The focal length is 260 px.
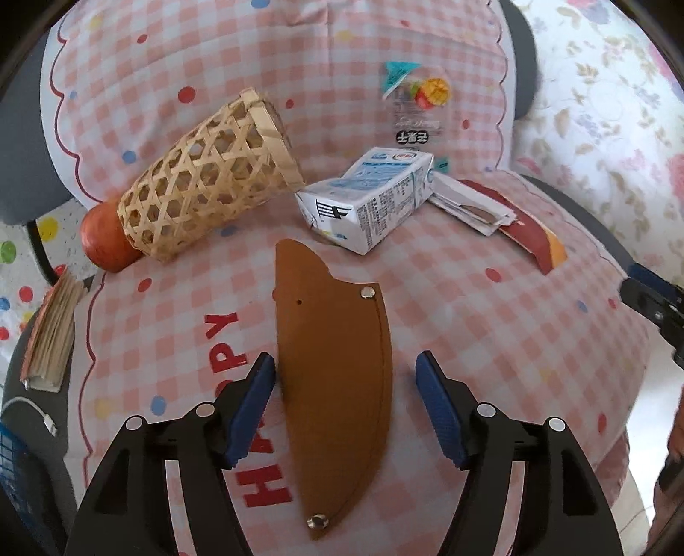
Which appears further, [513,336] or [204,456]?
[513,336]

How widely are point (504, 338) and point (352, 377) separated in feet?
0.314

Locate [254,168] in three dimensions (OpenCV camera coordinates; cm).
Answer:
(-5.4, -7.4, 13.9)

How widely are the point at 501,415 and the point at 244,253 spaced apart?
178 mm

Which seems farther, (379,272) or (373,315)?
(379,272)

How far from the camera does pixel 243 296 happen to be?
0.502ft

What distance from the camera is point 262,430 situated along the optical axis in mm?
105

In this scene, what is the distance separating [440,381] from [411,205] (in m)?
0.146

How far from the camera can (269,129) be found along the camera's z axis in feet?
0.412

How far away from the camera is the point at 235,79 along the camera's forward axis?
0.144 m

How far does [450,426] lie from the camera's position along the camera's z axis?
2.89 inches

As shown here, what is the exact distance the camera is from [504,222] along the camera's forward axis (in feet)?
0.677

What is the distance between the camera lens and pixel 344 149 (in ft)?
0.832

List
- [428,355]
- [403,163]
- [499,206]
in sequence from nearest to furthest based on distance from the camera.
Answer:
[428,355] → [403,163] → [499,206]

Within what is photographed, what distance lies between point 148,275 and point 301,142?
18.7 centimetres

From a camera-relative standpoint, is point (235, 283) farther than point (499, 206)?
No

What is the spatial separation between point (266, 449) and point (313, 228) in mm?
154

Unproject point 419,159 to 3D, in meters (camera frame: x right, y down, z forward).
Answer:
(0.061, -0.106, 0.188)

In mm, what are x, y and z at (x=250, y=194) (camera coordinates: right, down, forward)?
(-60, -62, 153)

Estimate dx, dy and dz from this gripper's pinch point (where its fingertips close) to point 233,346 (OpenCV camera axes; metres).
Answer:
(-0.060, -0.005, 0.002)

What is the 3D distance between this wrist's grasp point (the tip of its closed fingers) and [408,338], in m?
0.037

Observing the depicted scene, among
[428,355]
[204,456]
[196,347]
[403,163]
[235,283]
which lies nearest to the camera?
[204,456]

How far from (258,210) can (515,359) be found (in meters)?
0.224

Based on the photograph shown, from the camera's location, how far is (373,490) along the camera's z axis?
3.42 inches

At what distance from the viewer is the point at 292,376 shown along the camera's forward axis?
115 mm

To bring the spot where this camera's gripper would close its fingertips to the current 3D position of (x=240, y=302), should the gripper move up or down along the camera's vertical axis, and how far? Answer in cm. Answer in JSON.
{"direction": "up", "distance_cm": 2.9}

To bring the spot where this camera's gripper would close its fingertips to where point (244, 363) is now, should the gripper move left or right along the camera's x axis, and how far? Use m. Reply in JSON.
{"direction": "left", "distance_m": 0.051}
